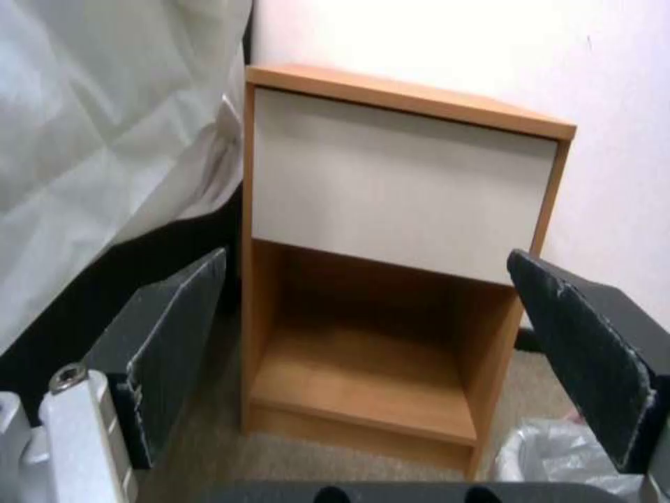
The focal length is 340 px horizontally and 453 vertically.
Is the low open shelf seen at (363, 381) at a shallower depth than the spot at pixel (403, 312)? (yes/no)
yes
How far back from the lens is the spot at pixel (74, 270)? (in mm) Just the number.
189
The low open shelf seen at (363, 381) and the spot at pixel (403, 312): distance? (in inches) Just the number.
8.2
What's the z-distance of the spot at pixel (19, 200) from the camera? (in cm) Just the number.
15.8
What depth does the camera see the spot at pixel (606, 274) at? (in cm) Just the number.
78.7
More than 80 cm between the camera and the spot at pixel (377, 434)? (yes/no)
no
